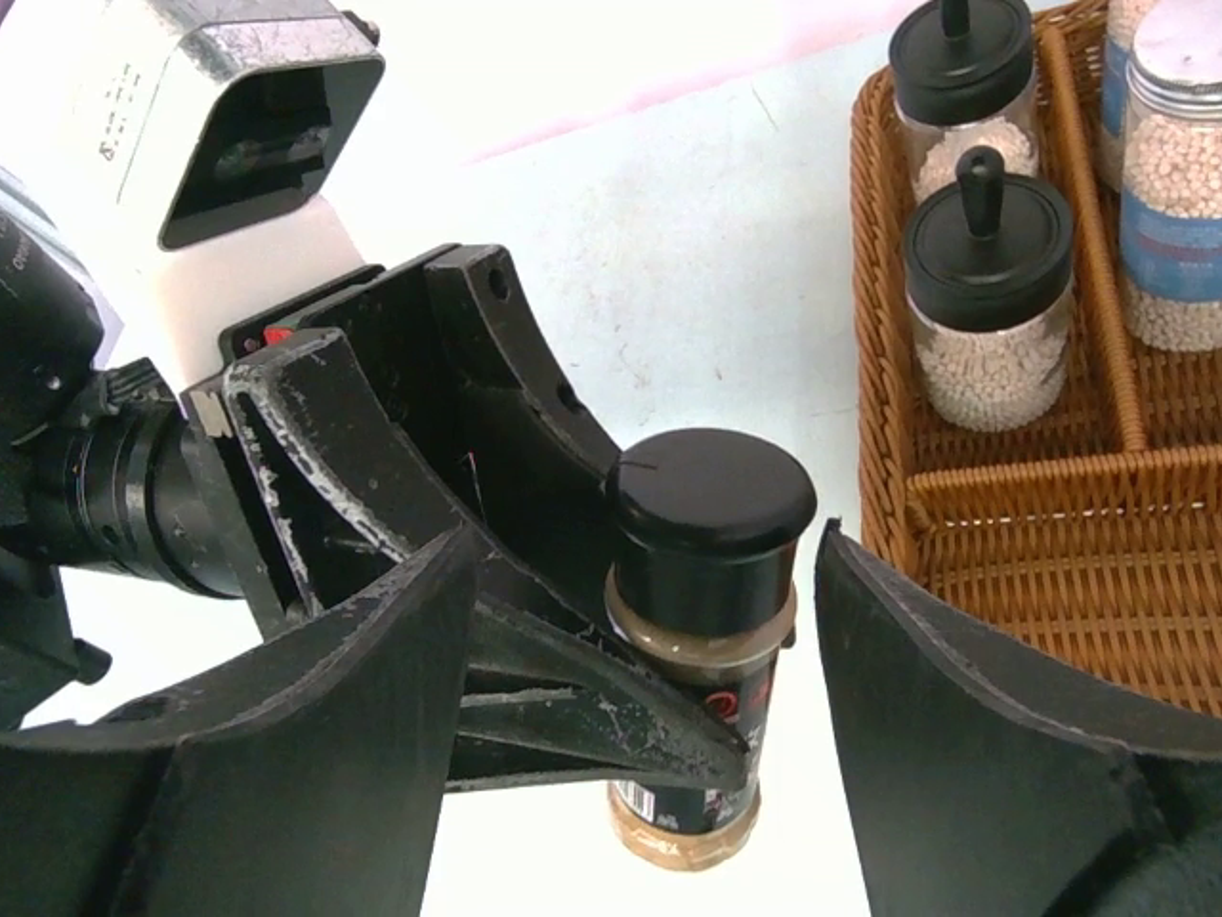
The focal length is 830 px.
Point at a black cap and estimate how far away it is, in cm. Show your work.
Pixel: (963, 42)
Edges: (890, 63), (1032, 63)
Size in pixels = 1032 − 890 = 142 px
True size ≈ 6.1 cm
Distance = focal length × true size / size in pixels = 830 × 6.1 / 142 = 35.7 cm
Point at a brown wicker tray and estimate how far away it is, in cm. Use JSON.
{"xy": [1171, 530], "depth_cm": 34.1}
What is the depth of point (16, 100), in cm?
69.7
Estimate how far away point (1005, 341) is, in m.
0.325
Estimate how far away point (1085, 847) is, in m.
0.060
